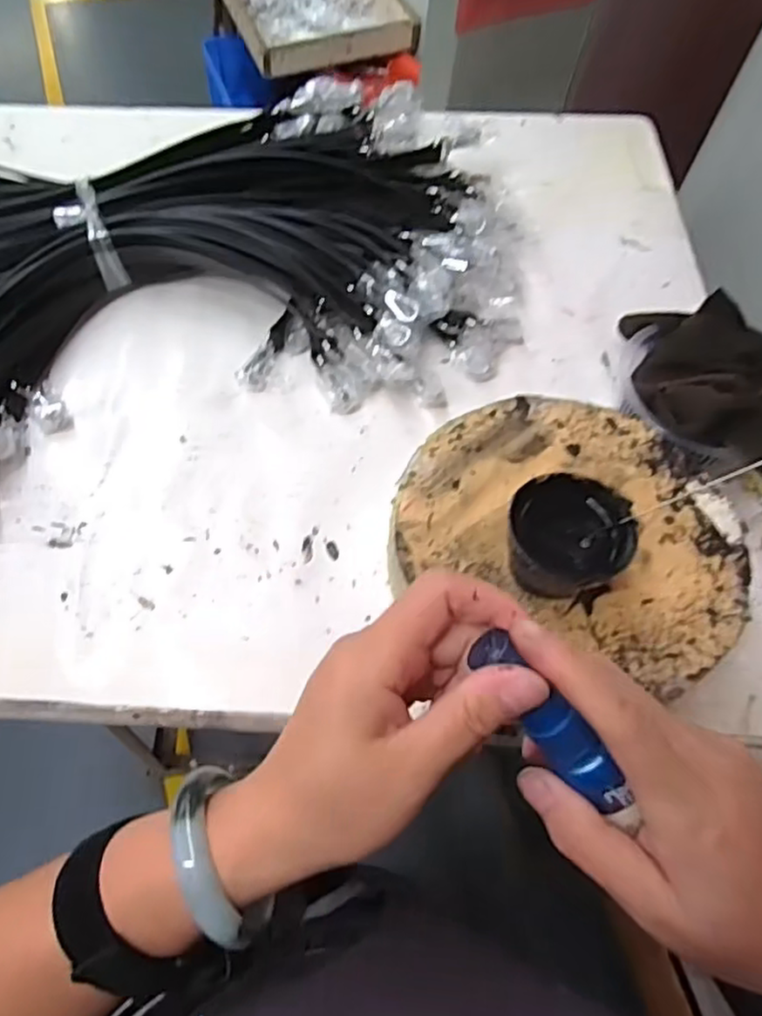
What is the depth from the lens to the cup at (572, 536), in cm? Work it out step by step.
Opposite edges: (508, 536), (639, 536)
True size across the line of sight ≈ 7.0 cm
Apparent size = 639 - 508 = 131 px
Focal length ≈ 680 px
Depth = focal length × true size / apparent size = 680 × 7.0 / 131 = 36.3 cm
